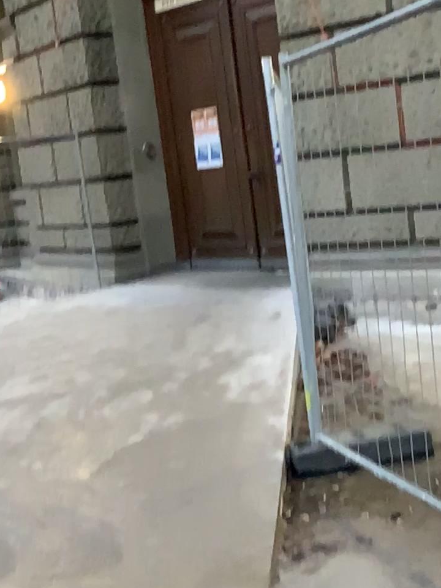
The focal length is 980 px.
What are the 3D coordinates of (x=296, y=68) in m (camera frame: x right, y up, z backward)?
(0.33, 0.98, -4.19)

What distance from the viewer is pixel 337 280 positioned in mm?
4214

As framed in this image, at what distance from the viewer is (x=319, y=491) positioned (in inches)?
174

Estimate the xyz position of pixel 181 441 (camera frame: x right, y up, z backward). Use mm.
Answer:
(-193, -743, -5026)

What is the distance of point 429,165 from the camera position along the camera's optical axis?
10.9 ft

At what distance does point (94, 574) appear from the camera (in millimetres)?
3723

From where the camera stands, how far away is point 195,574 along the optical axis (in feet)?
11.8

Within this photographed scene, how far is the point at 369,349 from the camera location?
3.97 metres

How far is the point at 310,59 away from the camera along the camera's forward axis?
4.08 m

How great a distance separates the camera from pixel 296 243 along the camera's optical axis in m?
4.55

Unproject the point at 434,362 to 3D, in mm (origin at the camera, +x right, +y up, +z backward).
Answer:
(776, -251, -3511)

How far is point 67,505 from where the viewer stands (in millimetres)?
4452
